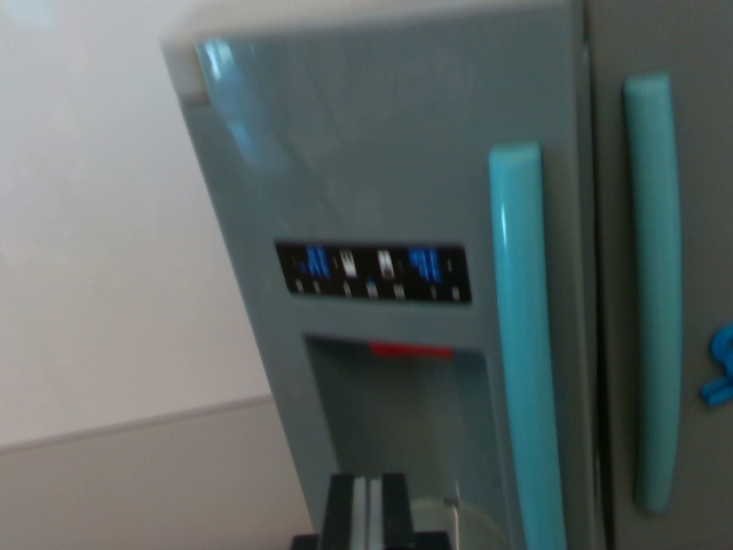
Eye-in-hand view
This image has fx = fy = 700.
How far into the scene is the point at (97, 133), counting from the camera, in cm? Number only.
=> 54.4
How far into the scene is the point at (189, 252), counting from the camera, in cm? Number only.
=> 58.8
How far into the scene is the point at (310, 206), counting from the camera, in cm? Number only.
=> 28.8
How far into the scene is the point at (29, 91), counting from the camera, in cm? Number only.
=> 53.0
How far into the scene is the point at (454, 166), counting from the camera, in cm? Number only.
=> 25.6
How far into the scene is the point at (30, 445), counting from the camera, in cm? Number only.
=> 66.2
